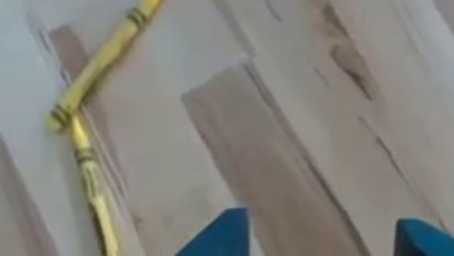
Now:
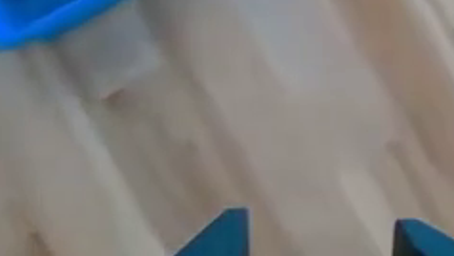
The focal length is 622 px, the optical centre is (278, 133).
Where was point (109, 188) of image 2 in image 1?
out of view
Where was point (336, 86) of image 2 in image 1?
out of view
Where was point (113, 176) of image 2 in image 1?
out of view
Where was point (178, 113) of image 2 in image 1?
out of view
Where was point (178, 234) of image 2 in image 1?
out of view
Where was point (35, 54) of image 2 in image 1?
out of view
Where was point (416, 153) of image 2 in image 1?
out of view
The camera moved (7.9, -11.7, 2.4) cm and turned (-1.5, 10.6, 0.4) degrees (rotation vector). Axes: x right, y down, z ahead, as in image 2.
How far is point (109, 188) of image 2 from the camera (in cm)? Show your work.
In image 1: out of view, so can't triangulate
Estimated depth ≈ 29.0 cm
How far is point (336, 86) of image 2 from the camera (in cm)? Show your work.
In image 1: out of view, so can't triangulate
Estimated depth ≈ 30.8 cm
